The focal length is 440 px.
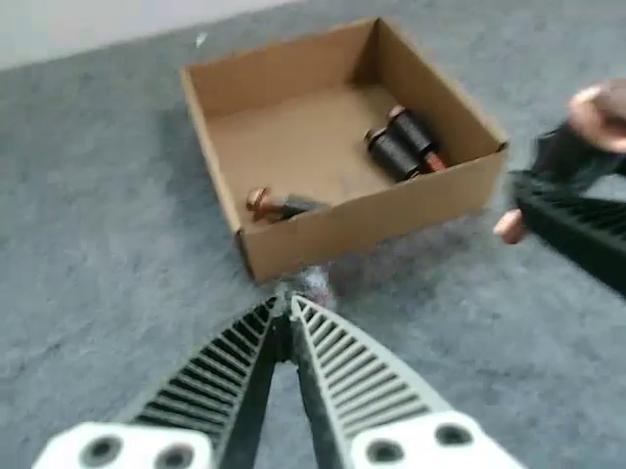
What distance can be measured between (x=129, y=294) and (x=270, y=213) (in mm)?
92

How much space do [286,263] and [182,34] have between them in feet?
0.920

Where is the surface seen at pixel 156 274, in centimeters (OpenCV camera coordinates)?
(-9.2, 2.2, 25.6)

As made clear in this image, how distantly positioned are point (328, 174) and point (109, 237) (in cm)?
14.3

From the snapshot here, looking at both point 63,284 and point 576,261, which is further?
point 63,284

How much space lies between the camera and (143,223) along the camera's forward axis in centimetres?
27.9

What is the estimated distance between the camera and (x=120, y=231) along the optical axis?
27.7 centimetres

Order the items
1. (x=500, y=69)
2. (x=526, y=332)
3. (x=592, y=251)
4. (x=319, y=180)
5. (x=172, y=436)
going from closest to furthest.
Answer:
(x=172, y=436)
(x=592, y=251)
(x=526, y=332)
(x=319, y=180)
(x=500, y=69)

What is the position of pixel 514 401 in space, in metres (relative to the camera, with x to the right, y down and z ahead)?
(0.089, 0.074, 0.198)

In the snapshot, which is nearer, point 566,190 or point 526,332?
point 566,190

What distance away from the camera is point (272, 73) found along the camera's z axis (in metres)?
0.320

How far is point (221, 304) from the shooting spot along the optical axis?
9.47 inches

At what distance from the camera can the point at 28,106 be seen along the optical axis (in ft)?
1.195

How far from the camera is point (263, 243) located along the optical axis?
0.216m

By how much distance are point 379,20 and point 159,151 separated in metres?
0.183

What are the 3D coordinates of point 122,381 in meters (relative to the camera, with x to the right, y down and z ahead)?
(-0.095, 0.072, 0.220)

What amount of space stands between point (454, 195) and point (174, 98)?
9.24 inches

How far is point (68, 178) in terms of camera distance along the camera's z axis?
31.0cm

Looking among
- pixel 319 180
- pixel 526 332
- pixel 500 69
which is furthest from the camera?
pixel 500 69

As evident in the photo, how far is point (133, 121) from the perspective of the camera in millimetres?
340

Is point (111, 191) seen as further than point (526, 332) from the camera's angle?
Yes

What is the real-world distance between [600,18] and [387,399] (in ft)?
1.350

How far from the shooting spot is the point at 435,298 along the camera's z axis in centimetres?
23.0
